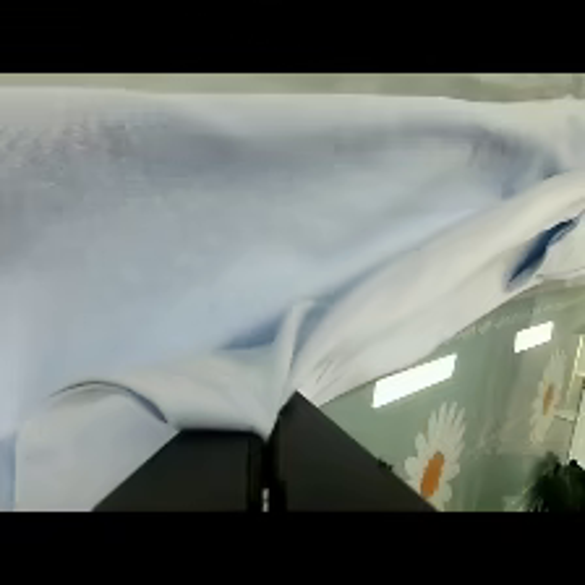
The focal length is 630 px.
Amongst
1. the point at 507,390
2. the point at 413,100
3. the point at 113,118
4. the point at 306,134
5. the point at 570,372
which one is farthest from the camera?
the point at 570,372

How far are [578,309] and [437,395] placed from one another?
386 mm

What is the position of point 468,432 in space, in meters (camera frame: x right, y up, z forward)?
(0.170, -0.112, 0.543)

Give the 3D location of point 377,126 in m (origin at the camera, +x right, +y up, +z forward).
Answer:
(0.055, 0.092, 0.328)

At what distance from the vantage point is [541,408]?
725mm

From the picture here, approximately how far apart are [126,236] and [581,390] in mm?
819

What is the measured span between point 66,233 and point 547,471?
779 millimetres

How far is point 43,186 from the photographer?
7.62 inches

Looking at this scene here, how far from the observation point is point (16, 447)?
7.94 inches

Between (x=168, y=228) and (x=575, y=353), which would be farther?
(x=575, y=353)

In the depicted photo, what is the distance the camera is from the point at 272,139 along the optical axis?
0.881ft

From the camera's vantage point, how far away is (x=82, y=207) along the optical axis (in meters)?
0.20

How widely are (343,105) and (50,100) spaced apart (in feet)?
0.51

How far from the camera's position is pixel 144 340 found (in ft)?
0.77

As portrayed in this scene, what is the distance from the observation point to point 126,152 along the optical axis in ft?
0.70

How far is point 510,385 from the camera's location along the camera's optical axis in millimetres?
611

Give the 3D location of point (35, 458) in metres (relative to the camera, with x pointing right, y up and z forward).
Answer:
(-0.077, -0.051, 0.205)

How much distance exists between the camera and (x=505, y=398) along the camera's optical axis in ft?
1.99

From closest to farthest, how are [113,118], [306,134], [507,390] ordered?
1. [113,118]
2. [306,134]
3. [507,390]

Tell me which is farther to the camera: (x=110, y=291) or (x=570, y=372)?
(x=570, y=372)

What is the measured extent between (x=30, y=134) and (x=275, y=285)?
5.23 inches

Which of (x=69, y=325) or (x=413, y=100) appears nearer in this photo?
(x=69, y=325)

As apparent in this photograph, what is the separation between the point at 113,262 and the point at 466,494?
0.47m
